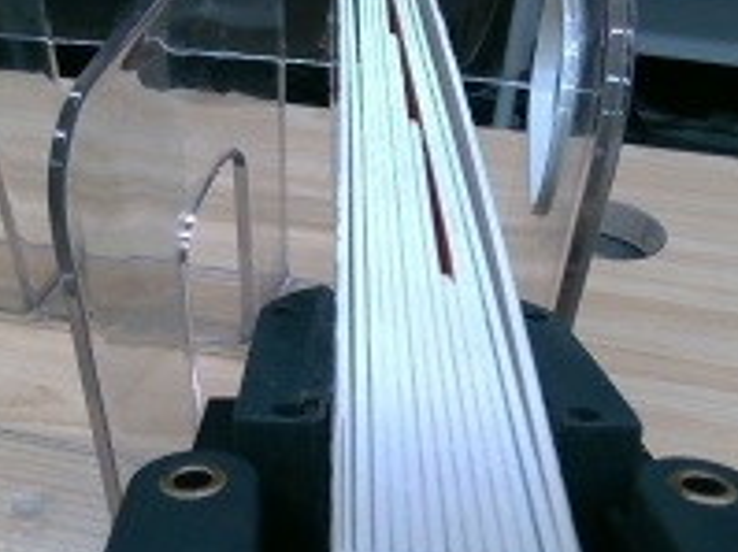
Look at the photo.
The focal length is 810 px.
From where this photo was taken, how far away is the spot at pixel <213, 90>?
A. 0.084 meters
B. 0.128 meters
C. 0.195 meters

C

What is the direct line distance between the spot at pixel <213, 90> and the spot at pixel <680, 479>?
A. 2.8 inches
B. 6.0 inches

B

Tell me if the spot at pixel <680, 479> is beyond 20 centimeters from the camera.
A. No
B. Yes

A

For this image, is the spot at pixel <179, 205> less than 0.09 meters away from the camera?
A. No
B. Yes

A

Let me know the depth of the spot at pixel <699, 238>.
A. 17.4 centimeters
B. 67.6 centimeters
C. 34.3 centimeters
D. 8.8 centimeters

C

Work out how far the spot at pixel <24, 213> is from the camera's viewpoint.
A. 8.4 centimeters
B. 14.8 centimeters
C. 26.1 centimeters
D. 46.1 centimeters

C

